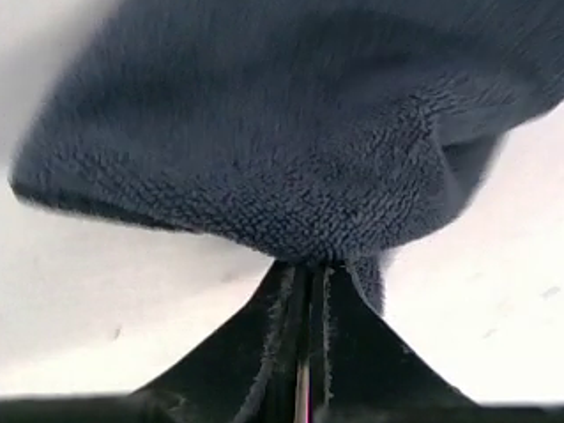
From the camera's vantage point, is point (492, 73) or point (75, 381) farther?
point (75, 381)

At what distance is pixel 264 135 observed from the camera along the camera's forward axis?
0.162m

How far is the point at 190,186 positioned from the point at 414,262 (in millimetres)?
122

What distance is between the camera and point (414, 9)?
17.2 centimetres

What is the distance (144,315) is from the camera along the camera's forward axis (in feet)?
0.726

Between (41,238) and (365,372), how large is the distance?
0.443ft

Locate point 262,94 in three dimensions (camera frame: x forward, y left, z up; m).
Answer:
(0.171, 0.005, 0.029)

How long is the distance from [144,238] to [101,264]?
1.4 cm

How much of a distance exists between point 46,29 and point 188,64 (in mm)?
34

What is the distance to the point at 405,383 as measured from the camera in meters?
0.078

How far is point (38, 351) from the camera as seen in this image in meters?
0.214

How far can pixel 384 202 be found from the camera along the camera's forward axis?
0.483ft

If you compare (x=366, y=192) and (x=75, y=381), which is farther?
(x=75, y=381)

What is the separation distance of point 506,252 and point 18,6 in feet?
0.646

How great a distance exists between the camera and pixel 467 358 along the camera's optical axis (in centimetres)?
29.8

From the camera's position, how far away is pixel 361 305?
10.7 centimetres

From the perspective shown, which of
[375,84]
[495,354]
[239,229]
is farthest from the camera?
[495,354]

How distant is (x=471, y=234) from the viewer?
10.12 inches

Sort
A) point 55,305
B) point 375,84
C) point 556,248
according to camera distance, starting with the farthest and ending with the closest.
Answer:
1. point 556,248
2. point 55,305
3. point 375,84

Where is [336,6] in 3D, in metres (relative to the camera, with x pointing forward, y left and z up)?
(0.172, -0.014, 0.052)

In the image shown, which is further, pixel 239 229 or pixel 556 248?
pixel 556 248

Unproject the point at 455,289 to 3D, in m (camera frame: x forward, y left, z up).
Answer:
(0.271, -0.068, -0.031)

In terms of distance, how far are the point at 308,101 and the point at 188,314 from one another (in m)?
0.092
